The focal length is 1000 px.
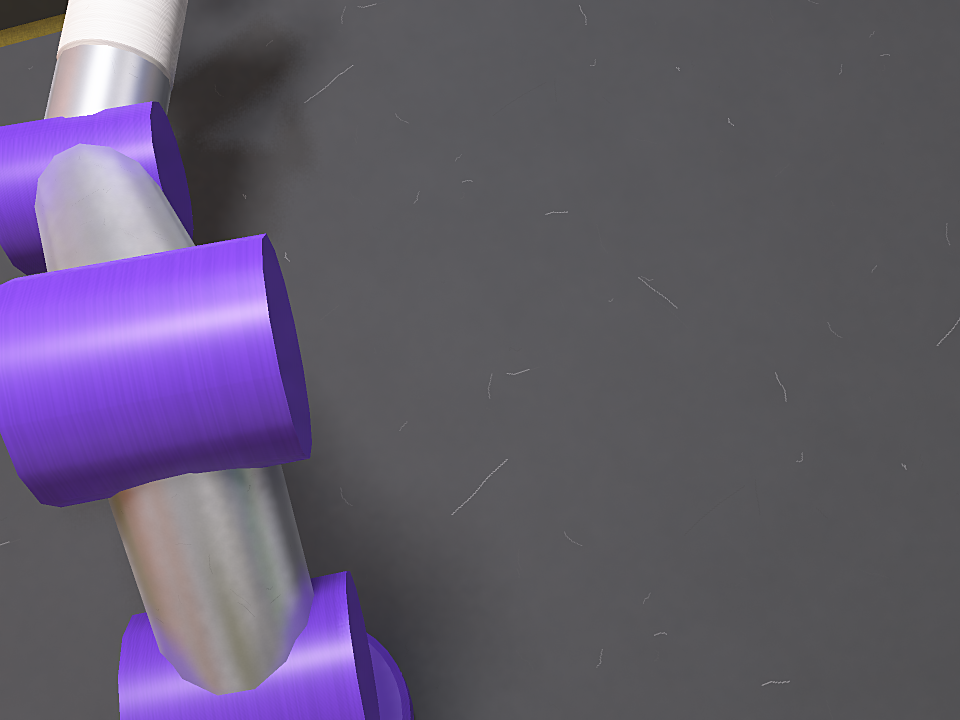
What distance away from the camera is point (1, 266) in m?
0.67

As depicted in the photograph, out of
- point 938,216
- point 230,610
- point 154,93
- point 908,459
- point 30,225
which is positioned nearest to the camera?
point 230,610

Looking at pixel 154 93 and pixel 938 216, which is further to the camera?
pixel 938 216

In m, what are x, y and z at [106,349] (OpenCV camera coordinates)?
(-0.115, -0.003, 0.309)

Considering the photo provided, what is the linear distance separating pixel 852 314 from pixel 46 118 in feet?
1.63

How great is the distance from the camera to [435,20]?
76.0 centimetres

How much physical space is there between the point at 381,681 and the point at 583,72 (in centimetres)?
45.4

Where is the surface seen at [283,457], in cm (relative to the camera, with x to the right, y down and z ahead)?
(-6.6, 3.3, 33.8)

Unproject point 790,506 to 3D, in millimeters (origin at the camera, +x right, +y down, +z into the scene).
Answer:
(184, 87, 596)

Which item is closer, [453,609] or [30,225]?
[30,225]

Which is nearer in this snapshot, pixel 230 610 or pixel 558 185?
pixel 230 610

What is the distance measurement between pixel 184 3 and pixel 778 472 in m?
0.45

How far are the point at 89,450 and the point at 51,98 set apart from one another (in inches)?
11.90

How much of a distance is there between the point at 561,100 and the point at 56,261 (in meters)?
0.42

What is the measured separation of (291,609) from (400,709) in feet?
0.56

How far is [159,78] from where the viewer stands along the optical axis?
1.827 ft

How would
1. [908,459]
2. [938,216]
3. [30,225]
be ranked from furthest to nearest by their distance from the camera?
1. [938,216]
2. [908,459]
3. [30,225]

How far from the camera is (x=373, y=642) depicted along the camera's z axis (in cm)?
53.2

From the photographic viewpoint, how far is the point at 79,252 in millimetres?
383

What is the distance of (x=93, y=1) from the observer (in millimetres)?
547

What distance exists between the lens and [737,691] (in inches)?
21.71

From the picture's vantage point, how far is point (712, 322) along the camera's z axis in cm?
64.9

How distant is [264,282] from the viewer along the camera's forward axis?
1.044ft
